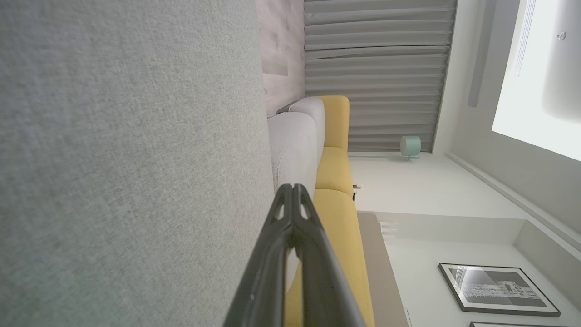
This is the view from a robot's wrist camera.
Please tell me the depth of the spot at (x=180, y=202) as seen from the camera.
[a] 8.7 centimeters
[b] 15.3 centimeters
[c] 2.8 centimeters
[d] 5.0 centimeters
b
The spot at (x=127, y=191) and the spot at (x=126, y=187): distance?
0.2 centimeters
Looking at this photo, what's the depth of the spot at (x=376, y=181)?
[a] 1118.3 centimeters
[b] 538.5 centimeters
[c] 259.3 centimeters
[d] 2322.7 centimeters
c
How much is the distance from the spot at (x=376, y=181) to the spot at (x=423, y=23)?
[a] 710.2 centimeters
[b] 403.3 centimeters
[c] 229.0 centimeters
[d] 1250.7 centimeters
c
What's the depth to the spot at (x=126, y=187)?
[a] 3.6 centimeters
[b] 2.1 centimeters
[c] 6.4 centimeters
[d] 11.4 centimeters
d
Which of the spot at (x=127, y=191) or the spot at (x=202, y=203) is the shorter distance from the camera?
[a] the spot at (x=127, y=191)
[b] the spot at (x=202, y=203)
a
